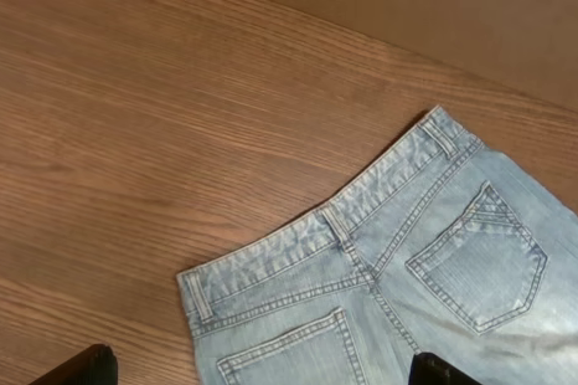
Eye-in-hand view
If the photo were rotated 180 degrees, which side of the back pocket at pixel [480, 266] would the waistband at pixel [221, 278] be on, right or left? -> right
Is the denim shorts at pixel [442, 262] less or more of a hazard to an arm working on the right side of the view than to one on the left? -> more
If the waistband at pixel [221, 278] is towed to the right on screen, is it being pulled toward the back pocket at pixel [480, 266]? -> yes
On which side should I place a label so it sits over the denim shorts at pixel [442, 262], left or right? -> right
